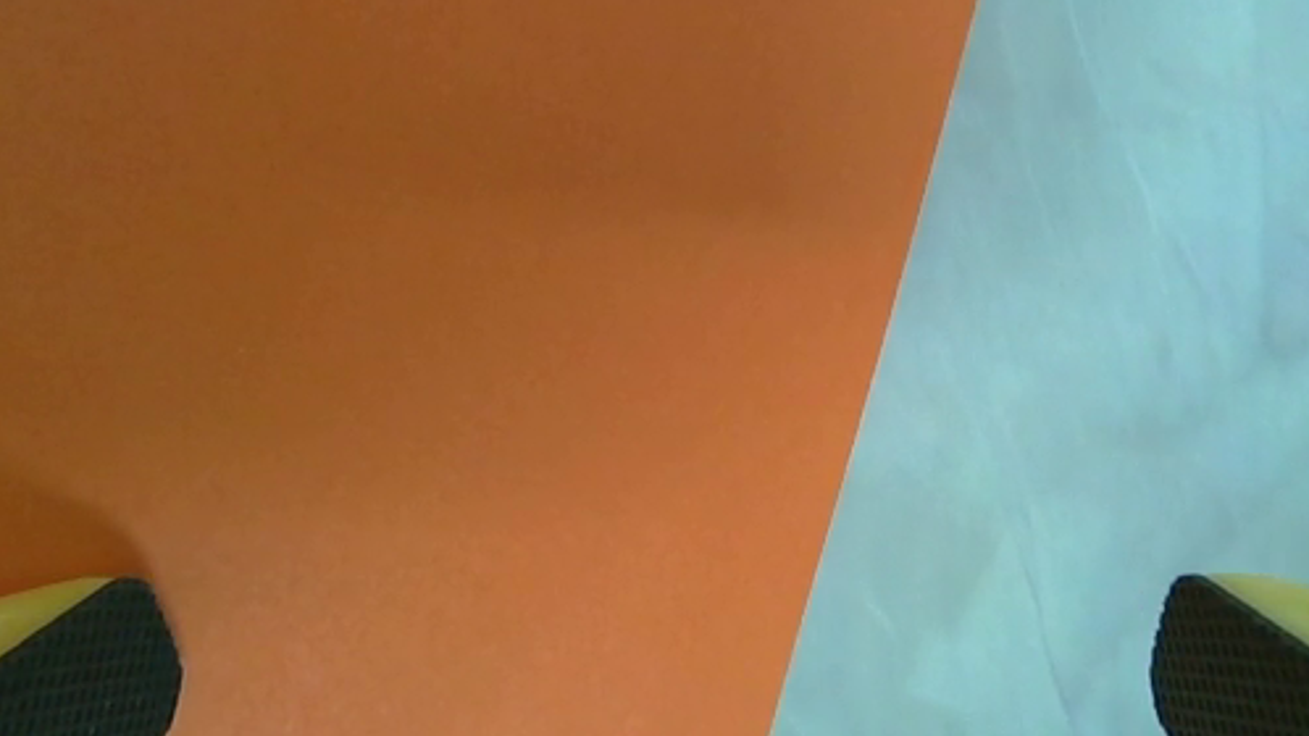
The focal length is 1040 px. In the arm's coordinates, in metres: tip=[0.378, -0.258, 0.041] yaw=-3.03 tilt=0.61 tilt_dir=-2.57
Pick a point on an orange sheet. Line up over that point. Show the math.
Orange sheet: at (392, 32)
Going straight down, the gripper lands at: (545, 535)
Offset right in the picture ~ -0.013 m
Offset up in the picture ~ 0.053 m
Picture right, in the arm's axes = (cos(yaw), sin(yaw)) = (cos(-3.03), sin(-3.03)) = (-0.994, -0.111)
Picture up, in the arm's axes = (-sin(yaw), cos(yaw)) = (0.111, -0.994)
Move = offset right * picture right + offset up * picture up = -0.013 * (-0.994, -0.111) + 0.053 * (0.111, -0.994) = (0.019, -0.051) m
Target = tip + move = (0.378, -0.258) + (0.019, -0.051) = (0.397, -0.309) m
Length of the move = sqrt(0.019**2 + (-0.051)**2) = 0.054 m
Lined up before moving (within 0.02 m)? 0.054 >= 0.02, so no
